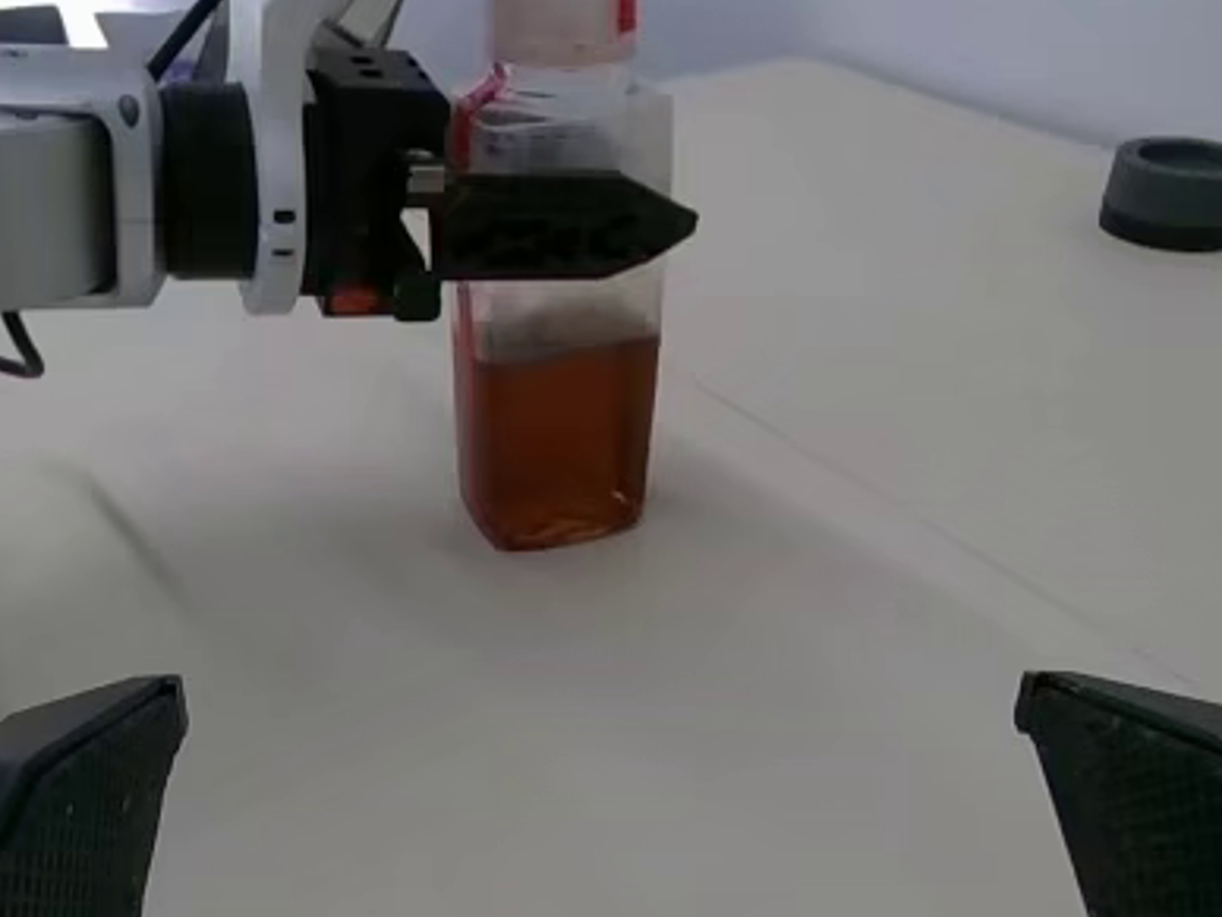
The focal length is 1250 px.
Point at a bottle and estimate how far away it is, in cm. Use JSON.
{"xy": [552, 360], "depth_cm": 34.9}
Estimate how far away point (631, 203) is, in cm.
32.0
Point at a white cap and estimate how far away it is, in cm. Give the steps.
Pixel: (552, 14)
Opposite edges: (489, 15), (637, 15)
Size in pixels = 637 - 489 = 148 px
True size: about 3.7 cm
Depth = focal length * true size / size in pixels = 1250 * 3.7 / 148 = 31.2 cm
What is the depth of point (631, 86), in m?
0.320
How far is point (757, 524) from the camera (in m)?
0.397
